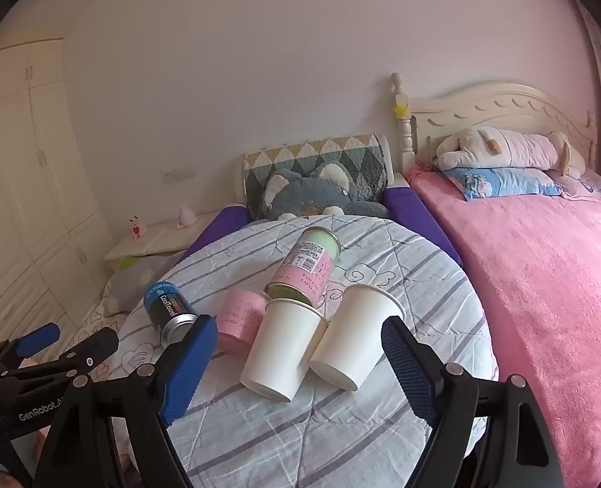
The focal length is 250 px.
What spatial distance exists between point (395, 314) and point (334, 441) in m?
0.131

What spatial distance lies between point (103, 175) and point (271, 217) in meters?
1.523

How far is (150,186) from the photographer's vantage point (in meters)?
1.486

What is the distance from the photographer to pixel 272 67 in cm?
105.6

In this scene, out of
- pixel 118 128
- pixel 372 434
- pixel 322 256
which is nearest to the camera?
pixel 372 434

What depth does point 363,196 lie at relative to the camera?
3.585 ft

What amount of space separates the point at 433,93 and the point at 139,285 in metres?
1.787

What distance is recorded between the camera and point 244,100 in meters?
1.164

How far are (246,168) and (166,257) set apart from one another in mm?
615

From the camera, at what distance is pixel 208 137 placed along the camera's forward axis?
1288 mm

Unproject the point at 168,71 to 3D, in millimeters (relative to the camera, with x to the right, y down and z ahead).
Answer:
(-773, -1034, 1085)

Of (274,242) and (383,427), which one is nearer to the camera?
(383,427)

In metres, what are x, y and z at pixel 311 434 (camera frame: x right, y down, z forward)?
(0.010, 0.169, 0.177)

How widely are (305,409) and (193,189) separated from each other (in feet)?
4.974

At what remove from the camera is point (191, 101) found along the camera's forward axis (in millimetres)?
1182

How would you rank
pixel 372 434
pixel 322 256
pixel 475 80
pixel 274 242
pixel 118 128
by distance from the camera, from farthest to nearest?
pixel 118 128, pixel 475 80, pixel 274 242, pixel 322 256, pixel 372 434

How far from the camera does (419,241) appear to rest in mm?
410

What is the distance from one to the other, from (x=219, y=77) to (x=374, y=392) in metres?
1.476

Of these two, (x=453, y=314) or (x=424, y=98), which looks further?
(x=424, y=98)

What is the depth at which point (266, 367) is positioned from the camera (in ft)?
0.662

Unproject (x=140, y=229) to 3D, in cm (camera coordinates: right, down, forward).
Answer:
(-110.5, -10.9, 149.7)

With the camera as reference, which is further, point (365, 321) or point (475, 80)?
point (475, 80)

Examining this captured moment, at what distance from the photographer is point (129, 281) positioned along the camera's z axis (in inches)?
43.14
